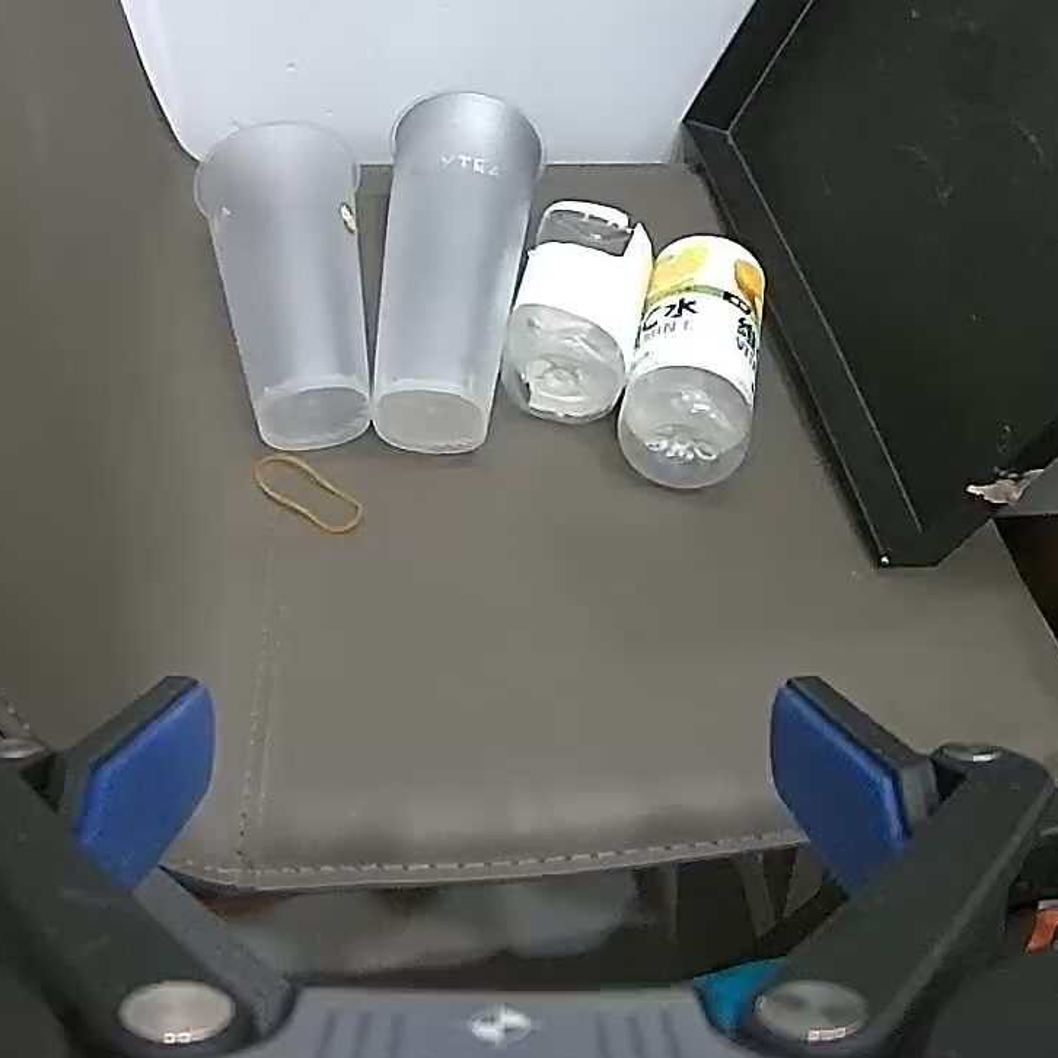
**Question:** If the camera panned right, would the cup's distance from the centre of the view grow?
1. no 2. yes
**Answer:** 2.

**Question:** Does dragging the cup rightward take it away from the middle of the image?
1. yes 2. no
**Answer:** 2.

